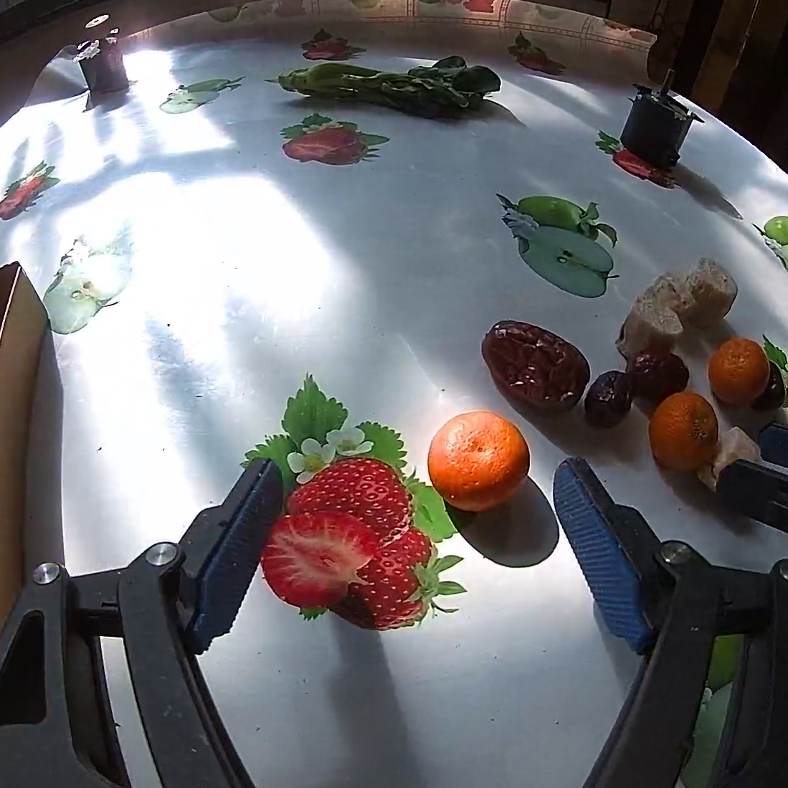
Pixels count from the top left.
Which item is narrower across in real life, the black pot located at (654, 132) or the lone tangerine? lone tangerine
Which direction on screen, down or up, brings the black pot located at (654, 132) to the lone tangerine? down
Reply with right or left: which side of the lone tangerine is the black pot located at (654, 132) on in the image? right
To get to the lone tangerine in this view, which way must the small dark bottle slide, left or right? right
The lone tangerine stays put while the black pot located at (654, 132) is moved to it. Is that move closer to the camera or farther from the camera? closer
